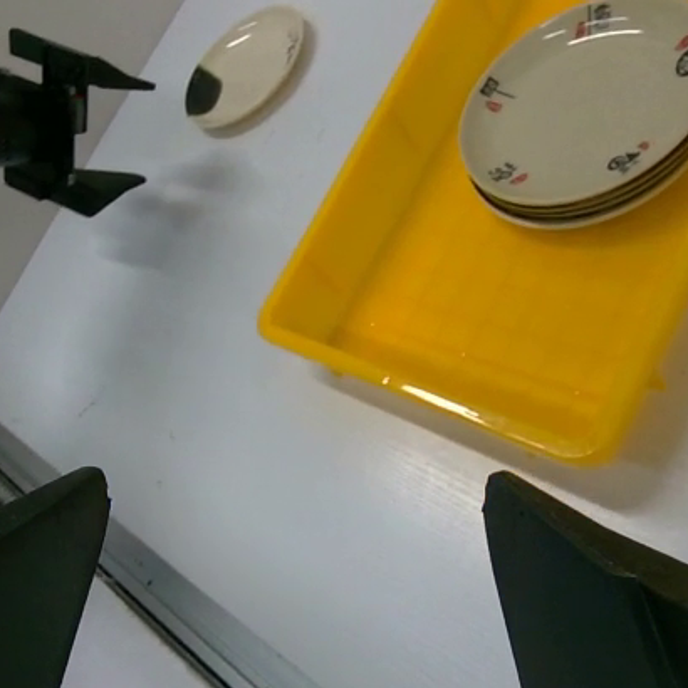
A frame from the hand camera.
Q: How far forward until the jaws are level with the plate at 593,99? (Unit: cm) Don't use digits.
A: thirty-one centimetres
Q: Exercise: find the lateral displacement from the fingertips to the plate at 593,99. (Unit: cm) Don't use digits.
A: seventeen centimetres to the right
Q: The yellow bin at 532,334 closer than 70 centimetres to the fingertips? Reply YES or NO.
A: YES
